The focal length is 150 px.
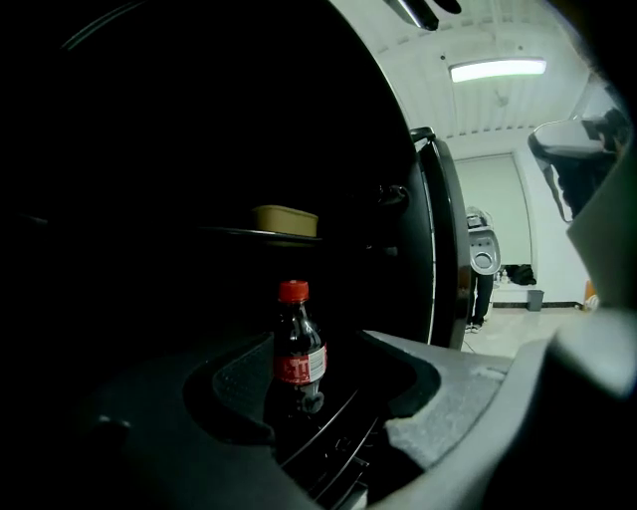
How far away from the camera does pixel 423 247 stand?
0.20 meters

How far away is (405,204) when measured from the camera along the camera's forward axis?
206 mm

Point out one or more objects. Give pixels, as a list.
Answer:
- soda bottle (299, 349)
- shelf (249, 234)
- yellowish box (285, 220)
